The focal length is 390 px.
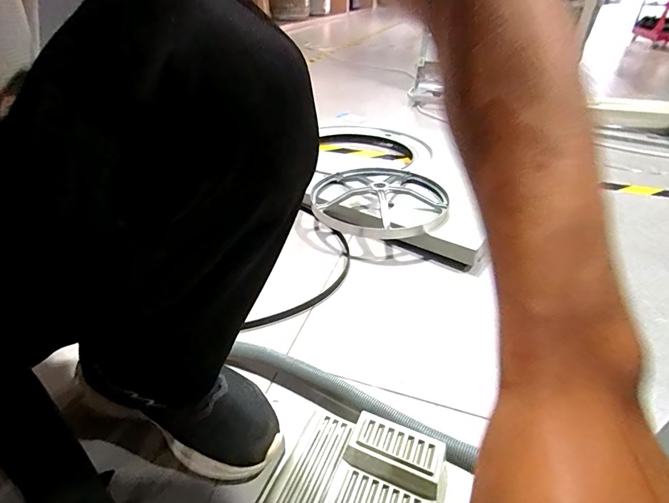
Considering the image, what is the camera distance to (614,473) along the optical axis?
12.1cm

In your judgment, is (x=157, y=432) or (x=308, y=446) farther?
(x=157, y=432)

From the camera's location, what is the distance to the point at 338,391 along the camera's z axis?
0.455 metres

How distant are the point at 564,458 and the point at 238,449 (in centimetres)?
33.3

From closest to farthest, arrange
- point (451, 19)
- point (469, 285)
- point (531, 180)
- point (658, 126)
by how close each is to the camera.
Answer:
point (531, 180)
point (451, 19)
point (469, 285)
point (658, 126)

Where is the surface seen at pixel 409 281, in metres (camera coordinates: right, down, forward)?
(0.140, 0.057, 0.732)

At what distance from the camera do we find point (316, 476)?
0.361m

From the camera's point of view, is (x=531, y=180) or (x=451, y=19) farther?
(x=451, y=19)

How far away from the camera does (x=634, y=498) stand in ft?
0.376

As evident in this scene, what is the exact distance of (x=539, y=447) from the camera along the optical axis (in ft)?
0.429

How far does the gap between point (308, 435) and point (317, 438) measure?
0.012 m

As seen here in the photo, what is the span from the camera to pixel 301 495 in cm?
34.8

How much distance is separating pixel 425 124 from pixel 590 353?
55.58 inches

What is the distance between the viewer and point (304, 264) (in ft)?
2.396

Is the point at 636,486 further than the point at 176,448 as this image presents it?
No

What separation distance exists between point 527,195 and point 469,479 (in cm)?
32.0

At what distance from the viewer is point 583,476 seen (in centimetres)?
12.0

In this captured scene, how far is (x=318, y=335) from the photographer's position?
75.7 centimetres

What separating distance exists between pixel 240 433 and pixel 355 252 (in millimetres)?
420

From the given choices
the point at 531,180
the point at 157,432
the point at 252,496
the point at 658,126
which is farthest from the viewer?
the point at 658,126

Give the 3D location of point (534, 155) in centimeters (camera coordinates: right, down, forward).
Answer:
(8.4, -4.0, 16.6)

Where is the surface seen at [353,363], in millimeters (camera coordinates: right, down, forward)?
(37, 218, 756)

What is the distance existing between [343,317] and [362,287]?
7.4 cm
